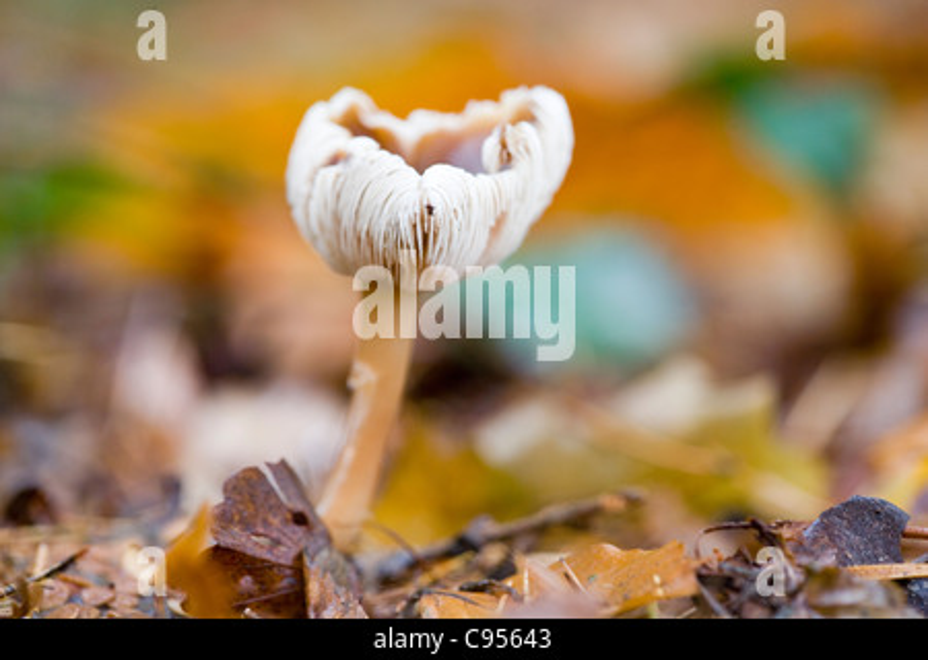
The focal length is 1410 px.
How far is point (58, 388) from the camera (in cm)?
32.3
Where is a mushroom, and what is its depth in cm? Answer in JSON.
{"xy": [423, 219], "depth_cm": 20.1}
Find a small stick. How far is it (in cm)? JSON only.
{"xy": [504, 533], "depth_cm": 22.2}
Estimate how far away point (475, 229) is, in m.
0.205
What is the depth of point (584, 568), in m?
0.184
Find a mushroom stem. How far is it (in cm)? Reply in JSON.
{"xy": [366, 434], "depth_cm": 22.6}
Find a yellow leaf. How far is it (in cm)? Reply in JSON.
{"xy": [632, 574], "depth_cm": 17.9}
